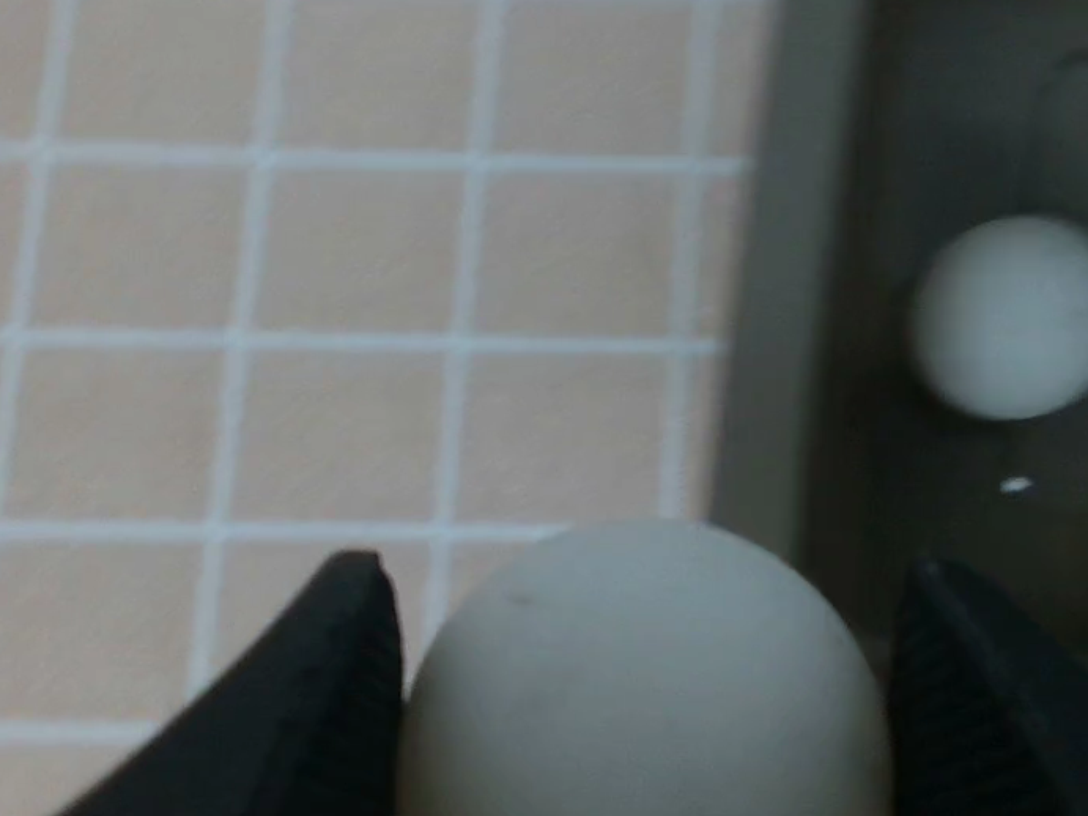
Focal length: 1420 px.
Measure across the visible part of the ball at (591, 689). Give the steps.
Physical size ~ 3.6 cm
Endpoints: (413, 689), (877, 689)
Size in the image = 877 - 413 = 464 px
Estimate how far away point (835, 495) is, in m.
0.293
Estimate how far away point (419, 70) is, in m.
0.312
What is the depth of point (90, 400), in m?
0.301
